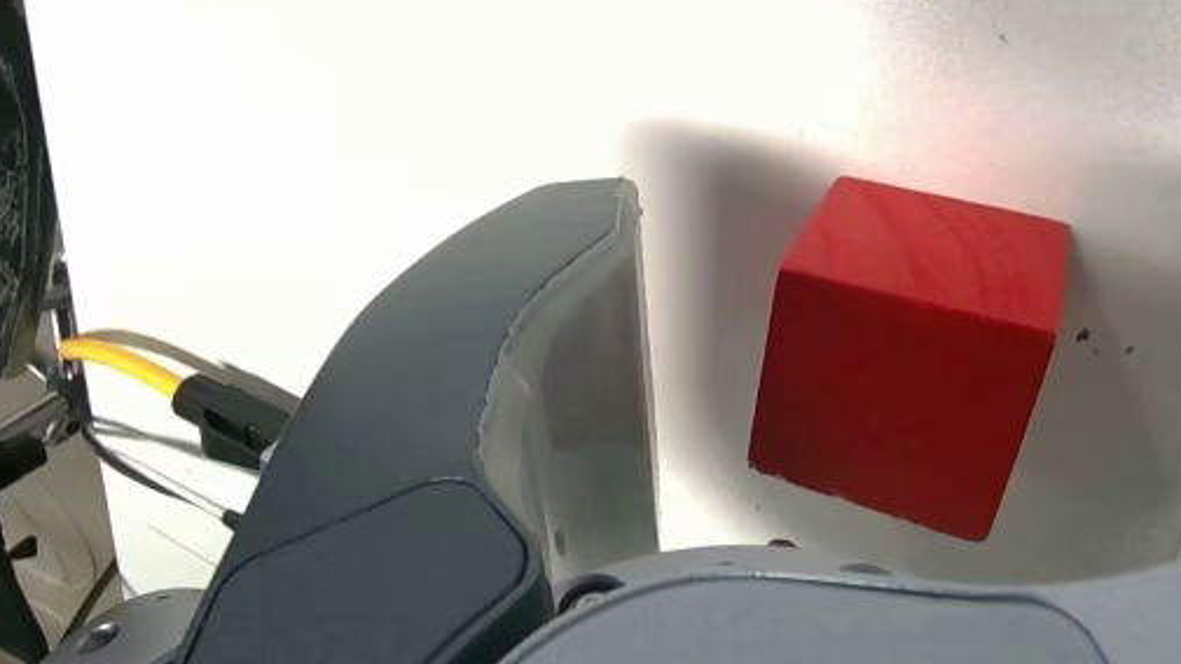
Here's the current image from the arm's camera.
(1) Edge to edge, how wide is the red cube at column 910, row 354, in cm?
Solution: around 4.0 centimeters
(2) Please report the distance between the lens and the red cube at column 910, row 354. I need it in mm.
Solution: around 134 millimeters
